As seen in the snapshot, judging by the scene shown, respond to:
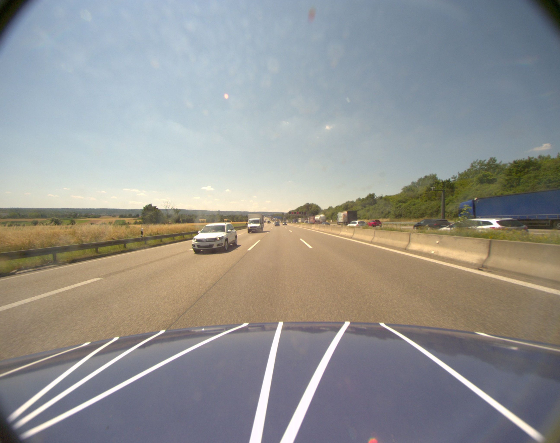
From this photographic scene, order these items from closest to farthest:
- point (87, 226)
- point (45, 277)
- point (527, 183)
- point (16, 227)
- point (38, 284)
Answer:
point (38, 284) → point (45, 277) → point (16, 227) → point (87, 226) → point (527, 183)

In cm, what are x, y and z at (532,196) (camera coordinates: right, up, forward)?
(2614, 285, 2042)

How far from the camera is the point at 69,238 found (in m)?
14.2

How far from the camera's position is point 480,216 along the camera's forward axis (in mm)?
26029

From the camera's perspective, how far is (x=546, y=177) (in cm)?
2968

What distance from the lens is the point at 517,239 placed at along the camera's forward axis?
5988 millimetres

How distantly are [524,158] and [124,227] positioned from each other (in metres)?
61.8

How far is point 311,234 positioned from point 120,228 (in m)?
19.5

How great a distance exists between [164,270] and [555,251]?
1112 centimetres

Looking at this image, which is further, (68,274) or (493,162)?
(493,162)

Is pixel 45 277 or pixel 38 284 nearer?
pixel 38 284

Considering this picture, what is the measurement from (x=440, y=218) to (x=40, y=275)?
51.7 m

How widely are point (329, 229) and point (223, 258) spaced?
1706cm

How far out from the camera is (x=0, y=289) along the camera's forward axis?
19.1 ft

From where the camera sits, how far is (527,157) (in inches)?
1348

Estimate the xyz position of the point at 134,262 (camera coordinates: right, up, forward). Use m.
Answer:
(-6.94, -1.84, 9.33)

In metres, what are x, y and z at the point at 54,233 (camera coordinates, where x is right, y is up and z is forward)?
(-14.52, -0.64, 12.59)

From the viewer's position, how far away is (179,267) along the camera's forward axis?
7.87m

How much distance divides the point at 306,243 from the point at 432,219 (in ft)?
136

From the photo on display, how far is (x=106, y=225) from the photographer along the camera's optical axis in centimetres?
1637

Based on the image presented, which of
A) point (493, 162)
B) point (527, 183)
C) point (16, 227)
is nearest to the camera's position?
point (16, 227)

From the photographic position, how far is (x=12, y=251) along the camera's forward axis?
9.81 m

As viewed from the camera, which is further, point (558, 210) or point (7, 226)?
point (558, 210)
